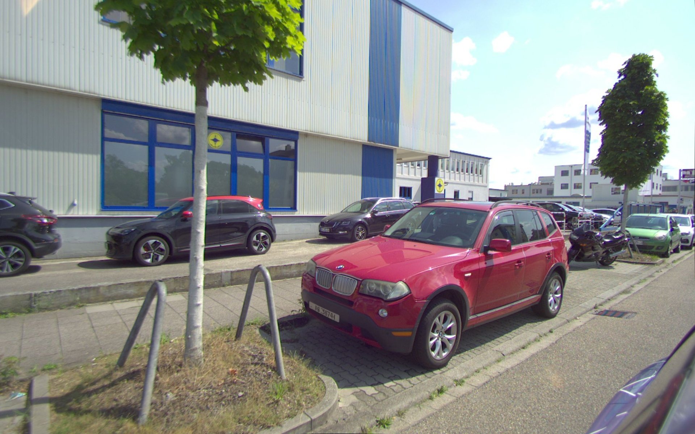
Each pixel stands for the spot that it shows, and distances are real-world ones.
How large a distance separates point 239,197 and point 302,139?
4.56m

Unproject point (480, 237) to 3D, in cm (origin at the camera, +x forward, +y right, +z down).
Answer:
(402, 154, 27)

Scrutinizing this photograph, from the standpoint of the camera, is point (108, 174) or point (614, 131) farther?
point (614, 131)

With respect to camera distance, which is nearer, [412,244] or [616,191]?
[412,244]

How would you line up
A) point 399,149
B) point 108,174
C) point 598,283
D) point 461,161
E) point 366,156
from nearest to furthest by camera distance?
point 598,283 → point 108,174 → point 366,156 → point 399,149 → point 461,161

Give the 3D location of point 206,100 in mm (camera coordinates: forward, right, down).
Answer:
(2916, -1105, -881)

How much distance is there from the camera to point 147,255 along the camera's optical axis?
8.28m

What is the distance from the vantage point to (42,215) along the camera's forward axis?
7270mm

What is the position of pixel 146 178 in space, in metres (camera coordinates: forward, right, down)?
(10.43, -5.70, -0.97)

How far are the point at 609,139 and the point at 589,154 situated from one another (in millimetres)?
11280

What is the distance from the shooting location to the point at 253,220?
32.4 ft

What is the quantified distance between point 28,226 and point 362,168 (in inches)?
447

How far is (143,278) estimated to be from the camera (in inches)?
264

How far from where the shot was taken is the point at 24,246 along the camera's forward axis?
698 cm

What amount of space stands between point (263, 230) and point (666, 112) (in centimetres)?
1294

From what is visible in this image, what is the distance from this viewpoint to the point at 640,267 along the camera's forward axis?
9.75 m

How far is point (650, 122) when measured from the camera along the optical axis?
36.3 ft

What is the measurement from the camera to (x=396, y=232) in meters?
5.23

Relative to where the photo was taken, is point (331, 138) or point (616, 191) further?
point (616, 191)

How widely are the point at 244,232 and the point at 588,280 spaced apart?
8.33 metres

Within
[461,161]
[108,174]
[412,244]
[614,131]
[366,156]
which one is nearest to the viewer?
[412,244]

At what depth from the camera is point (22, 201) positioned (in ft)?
23.6

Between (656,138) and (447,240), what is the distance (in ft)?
37.3
